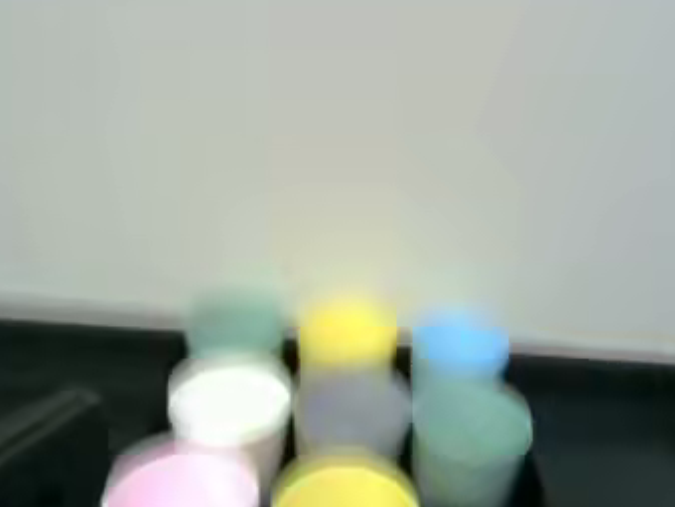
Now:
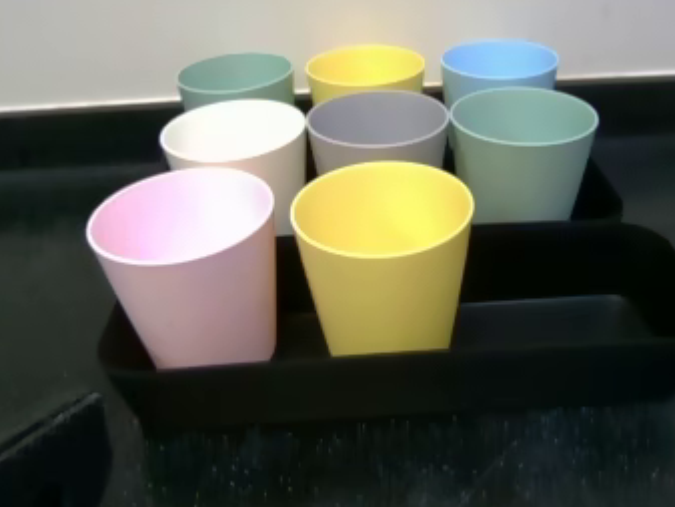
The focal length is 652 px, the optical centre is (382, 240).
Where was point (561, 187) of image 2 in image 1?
[497, 488]
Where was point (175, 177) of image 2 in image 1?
[178, 462]
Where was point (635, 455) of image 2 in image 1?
out of view
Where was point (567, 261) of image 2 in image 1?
out of view
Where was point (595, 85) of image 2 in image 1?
[544, 358]
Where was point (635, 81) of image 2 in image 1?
[574, 358]
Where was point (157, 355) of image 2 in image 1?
out of view
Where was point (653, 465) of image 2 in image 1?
out of view
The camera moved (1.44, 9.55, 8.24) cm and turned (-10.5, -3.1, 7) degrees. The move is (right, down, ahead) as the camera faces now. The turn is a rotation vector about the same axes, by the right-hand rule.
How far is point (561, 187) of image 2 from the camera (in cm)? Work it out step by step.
Match in image 1: (497, 488)
Lens distortion: small
Without the rotation = (497, 488) rotated by (10.5, 3.1, -7) degrees = (549, 344)
Parallax in y = 344 - 187 = 157 px
Pixels from centre = 344 - 240 = 104 px
Depth = (focal length · move down - pixels from centre · move ahead) / parallax = (652 · 9.55 - 104 · 8.24) / 157 = (6226.6 - 856.96) / 157 = 5369.64 / 157 = 34.2 cm
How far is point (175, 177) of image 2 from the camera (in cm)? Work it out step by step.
Match in image 1: (178, 462)
Lens distortion: small
Without the rotation = (178, 462) rotated by (10.5, 3.1, -7) degrees = (244, 353)
Parallax in y = 353 - 177 = 176 px
Pixels from centre = 353 - 240 = 113 px
Depth = (focal length · move down - pixels from centre · move ahead) / parallax = (652 · 9.55 - 113 · 8.24) / 176 = (6226.6 - 931.12) / 176 = 5295.48 / 176 = 30.1 cm
